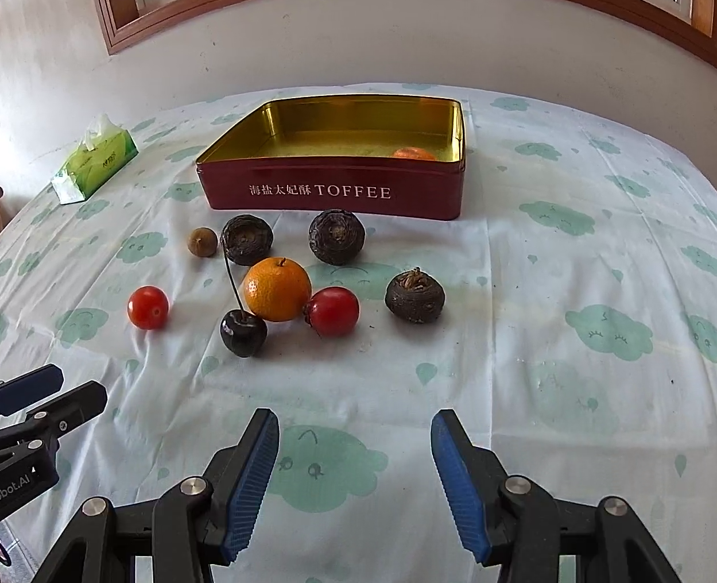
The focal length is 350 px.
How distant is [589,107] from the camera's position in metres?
0.55

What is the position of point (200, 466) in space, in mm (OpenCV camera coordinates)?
(-83, 89, 154)

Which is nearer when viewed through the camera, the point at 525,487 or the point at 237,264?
the point at 525,487

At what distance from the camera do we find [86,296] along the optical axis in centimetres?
25.4

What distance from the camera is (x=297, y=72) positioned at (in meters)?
0.68

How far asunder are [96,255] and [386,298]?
0.31 m

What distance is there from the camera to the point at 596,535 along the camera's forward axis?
0.05 meters

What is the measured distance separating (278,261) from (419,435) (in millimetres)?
125

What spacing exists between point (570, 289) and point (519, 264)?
41 millimetres

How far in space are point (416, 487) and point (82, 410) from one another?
0.17m

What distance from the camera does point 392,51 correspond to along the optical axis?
603mm

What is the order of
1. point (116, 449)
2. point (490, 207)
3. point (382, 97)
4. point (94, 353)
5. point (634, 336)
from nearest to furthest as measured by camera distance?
point (116, 449) → point (634, 336) → point (94, 353) → point (490, 207) → point (382, 97)

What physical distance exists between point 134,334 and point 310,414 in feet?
0.49

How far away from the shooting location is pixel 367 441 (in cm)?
16.0

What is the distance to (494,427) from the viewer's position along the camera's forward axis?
15.7cm

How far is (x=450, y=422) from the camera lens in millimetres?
100

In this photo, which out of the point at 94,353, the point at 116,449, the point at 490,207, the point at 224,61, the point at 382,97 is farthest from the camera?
the point at 224,61

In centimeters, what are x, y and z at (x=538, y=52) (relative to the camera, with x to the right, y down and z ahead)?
(35.1, -48.3, 51.3)

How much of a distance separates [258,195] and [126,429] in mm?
215

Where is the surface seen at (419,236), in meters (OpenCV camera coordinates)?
(0.045, -0.042, 0.260)

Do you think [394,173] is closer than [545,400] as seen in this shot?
No

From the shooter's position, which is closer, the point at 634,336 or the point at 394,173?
the point at 634,336

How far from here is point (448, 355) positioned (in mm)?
189
